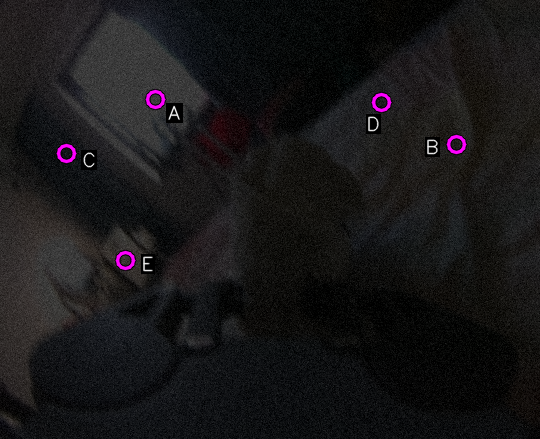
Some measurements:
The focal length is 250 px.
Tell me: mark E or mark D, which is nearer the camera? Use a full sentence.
Comparing how far mark E and mark D are from the camera, the nearer is mark D.
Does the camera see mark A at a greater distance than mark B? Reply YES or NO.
YES
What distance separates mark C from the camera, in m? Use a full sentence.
In camera coordinates, mark C has a depth of 1.50 metres.
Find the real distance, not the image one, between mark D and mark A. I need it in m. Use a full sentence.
As the crow flies, mark D to mark A is 1.70 metres.
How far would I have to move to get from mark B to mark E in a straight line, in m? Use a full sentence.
The actual distance between mark B and mark E is close to 1.70 metres.
